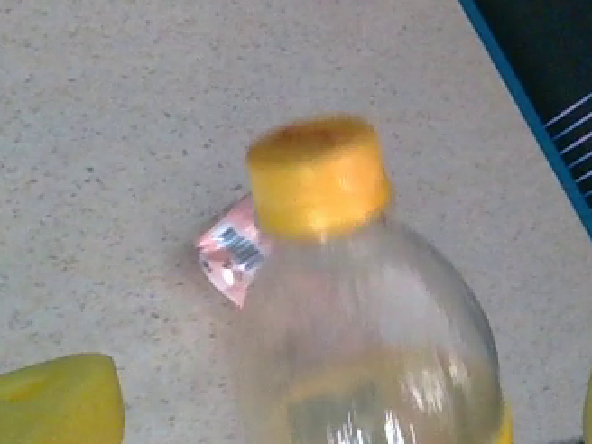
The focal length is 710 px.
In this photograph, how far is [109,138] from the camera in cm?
48.7

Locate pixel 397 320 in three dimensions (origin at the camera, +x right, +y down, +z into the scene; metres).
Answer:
(0.022, 0.021, 0.154)

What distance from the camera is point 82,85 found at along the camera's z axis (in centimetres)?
49.4

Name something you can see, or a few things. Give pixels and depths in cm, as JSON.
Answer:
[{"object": "rounded orange cap", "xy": [320, 172], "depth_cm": 14.3}]

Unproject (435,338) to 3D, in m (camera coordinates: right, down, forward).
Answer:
(0.031, 0.025, 0.157)

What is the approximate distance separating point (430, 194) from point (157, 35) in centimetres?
27.4

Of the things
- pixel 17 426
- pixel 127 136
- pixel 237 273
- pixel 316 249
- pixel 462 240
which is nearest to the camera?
pixel 17 426

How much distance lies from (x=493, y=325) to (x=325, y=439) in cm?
47.5

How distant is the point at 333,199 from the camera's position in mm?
145

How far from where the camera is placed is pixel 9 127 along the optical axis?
0.454 m

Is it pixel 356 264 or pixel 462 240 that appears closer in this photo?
pixel 356 264

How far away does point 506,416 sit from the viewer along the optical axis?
0.568 ft

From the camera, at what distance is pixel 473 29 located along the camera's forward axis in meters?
0.794

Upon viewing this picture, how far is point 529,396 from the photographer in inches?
23.17

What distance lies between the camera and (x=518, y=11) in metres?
0.798

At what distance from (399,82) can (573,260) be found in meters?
0.251

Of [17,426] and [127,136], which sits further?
[127,136]

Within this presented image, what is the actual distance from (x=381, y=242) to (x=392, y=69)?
1.824ft
